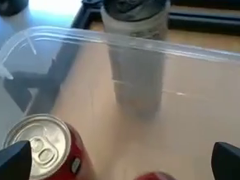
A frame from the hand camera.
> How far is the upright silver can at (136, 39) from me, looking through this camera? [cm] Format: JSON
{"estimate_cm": 22.0}
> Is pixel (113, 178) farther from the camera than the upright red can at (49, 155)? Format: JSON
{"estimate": true}
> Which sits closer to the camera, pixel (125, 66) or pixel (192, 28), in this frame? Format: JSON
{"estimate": "pixel (125, 66)"}
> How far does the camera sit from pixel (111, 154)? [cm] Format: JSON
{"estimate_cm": 31.5}
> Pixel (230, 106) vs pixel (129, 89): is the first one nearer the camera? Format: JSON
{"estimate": false}
